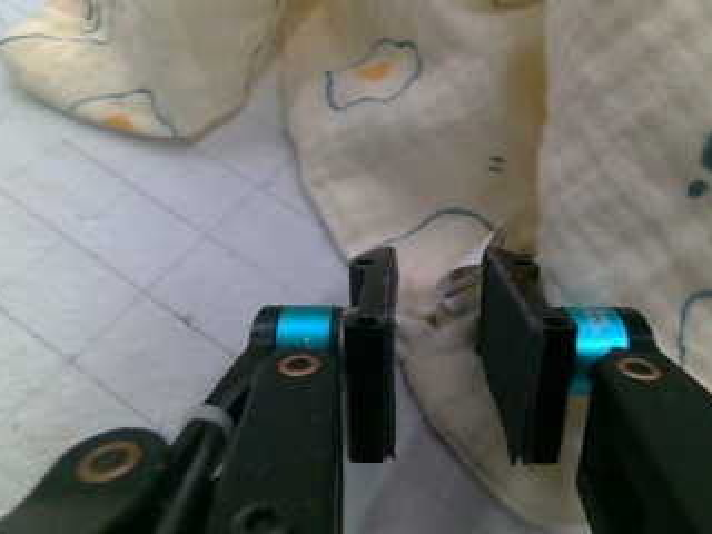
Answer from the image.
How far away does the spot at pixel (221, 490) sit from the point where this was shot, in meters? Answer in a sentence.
The spot at pixel (221, 490) appears at a camera distance of 0.051 m.
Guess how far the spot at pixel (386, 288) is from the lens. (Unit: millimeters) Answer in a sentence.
From the viewpoint of this photo, the spot at pixel (386, 288) is 80 mm away.
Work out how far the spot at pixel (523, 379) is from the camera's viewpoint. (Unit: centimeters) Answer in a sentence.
The range from the camera to the spot at pixel (523, 379) is 7.4 cm.
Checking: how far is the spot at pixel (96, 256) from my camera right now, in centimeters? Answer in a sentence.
The depth of the spot at pixel (96, 256) is 11.5 cm.
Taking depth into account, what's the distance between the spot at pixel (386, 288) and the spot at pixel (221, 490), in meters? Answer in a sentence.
A straight line from the spot at pixel (386, 288) to the spot at pixel (221, 490) would be 0.040 m long.
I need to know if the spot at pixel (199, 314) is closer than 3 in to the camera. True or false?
False
